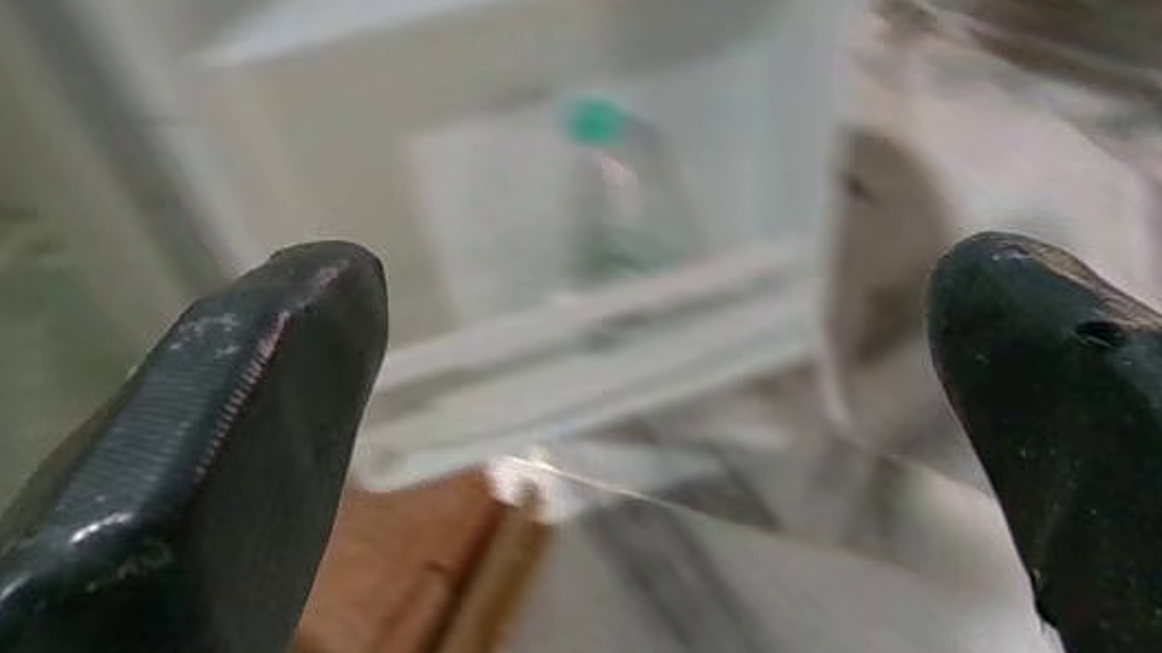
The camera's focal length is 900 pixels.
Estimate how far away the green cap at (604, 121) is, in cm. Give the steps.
True size ≈ 3.9 cm
Edge pixels: (567, 121), (625, 121)
Size in the image = 625 - 567 = 58 px
Distance from the camera = focal length * true size / size in the image = 900 * 3.9 / 58 = 60.5 cm
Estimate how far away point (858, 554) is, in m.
0.888
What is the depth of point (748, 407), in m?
1.017
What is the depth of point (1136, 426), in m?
0.067
